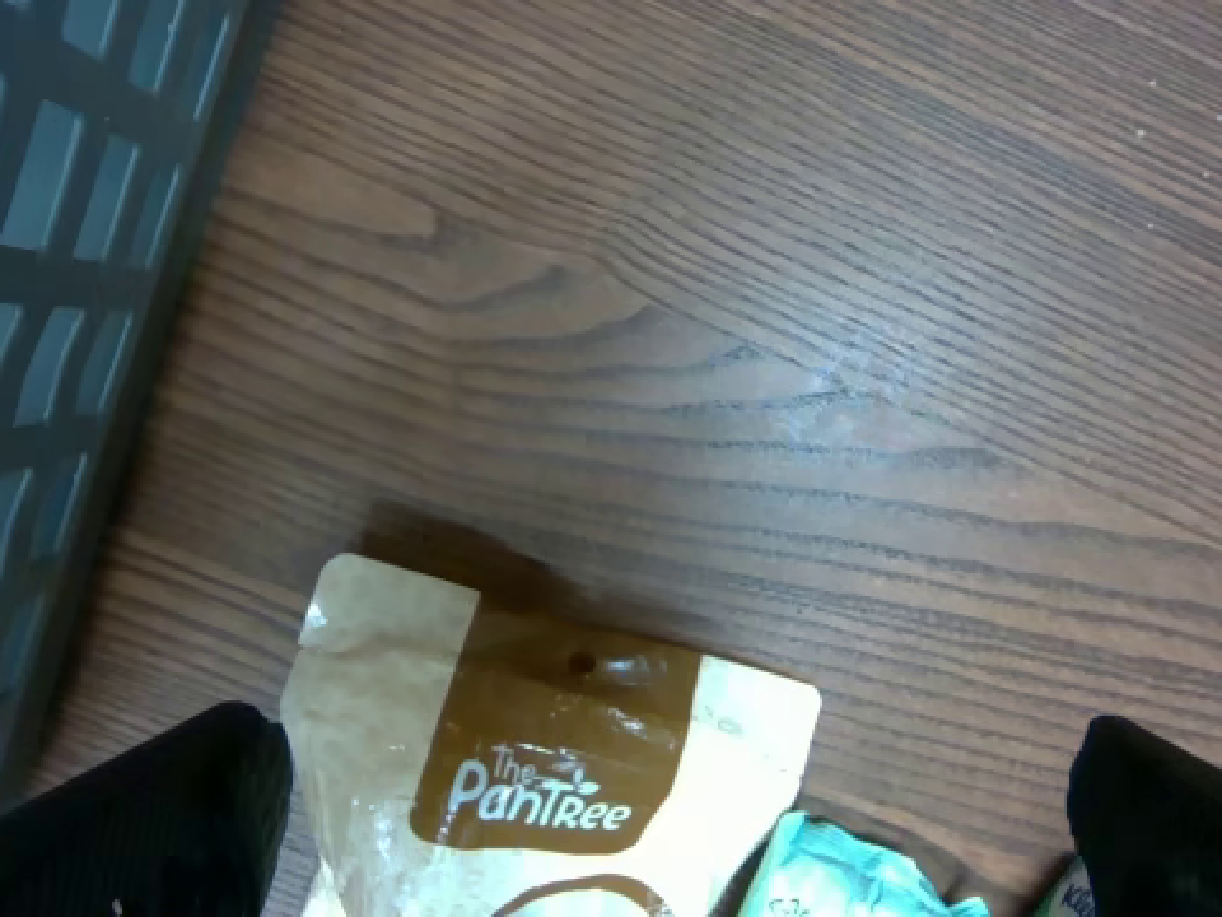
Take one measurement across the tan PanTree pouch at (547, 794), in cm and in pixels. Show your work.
True span ≈ 14.1 cm
Edges: (287, 721), (750, 851)
Span in pixels = √((750 - 287)² + (851 - 721)²) = 481 px
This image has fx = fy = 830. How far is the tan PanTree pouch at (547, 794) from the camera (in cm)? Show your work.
Depth = focal length · true span / span in pixels = 830 · 14.1 / 481 = 24.3 cm
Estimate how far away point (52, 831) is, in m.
0.064
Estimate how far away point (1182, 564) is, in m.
0.268
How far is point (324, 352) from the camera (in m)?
0.244
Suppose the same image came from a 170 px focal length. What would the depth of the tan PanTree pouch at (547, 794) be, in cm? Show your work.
Depth = focal length · true span / span in pixels = 170 · 14.1 / 481 = 5.0 cm
